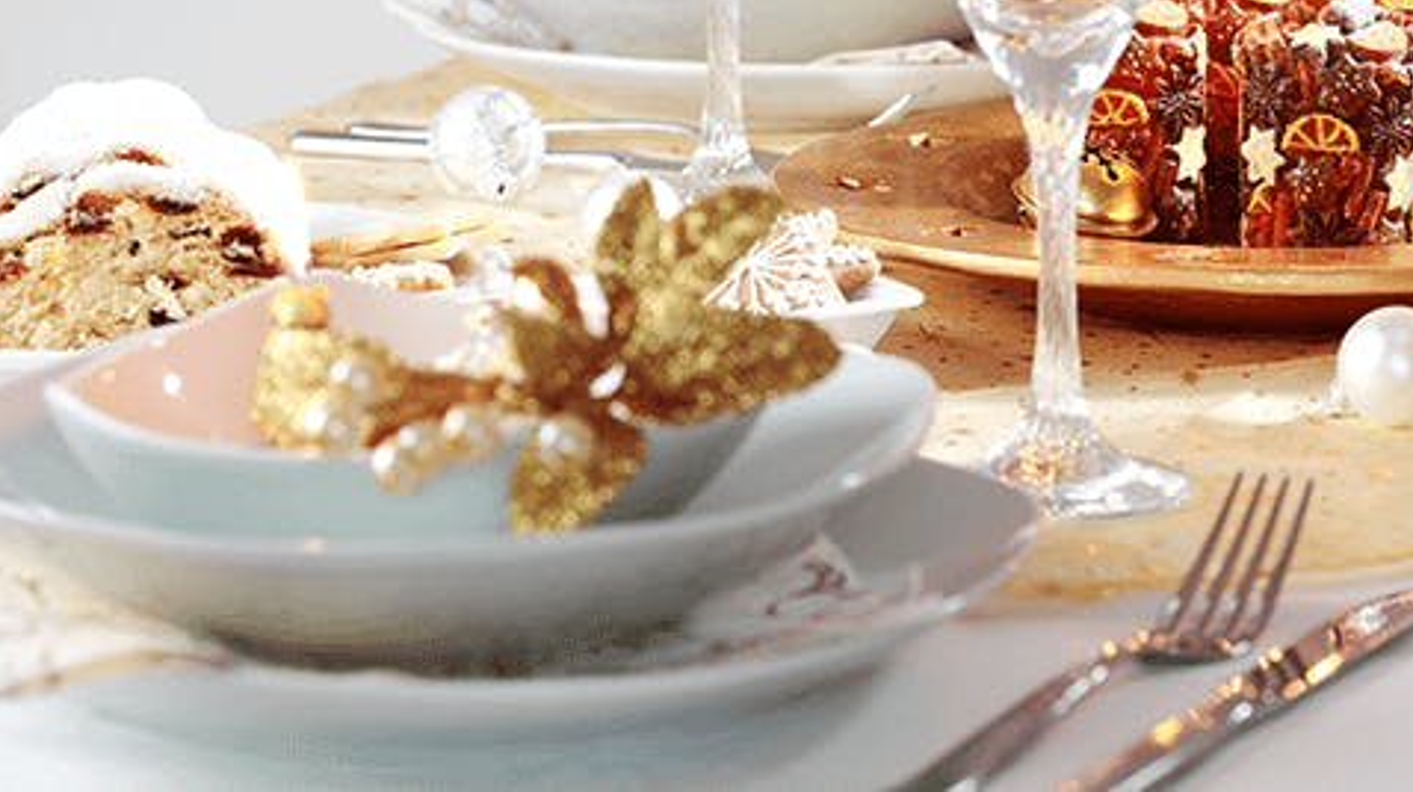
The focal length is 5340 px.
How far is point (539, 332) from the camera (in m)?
1.23
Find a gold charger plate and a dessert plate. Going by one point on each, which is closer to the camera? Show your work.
Gold charger plate: at (1118, 276), depth ≈ 151.0 cm
Dessert plate: at (654, 681), depth ≈ 117.3 cm
Compare the depths: 117.3 < 151.0
Answer: dessert plate
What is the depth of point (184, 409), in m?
1.27
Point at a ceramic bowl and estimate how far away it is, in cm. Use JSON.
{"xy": [288, 495], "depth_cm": 122.6}
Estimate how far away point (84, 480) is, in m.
1.26
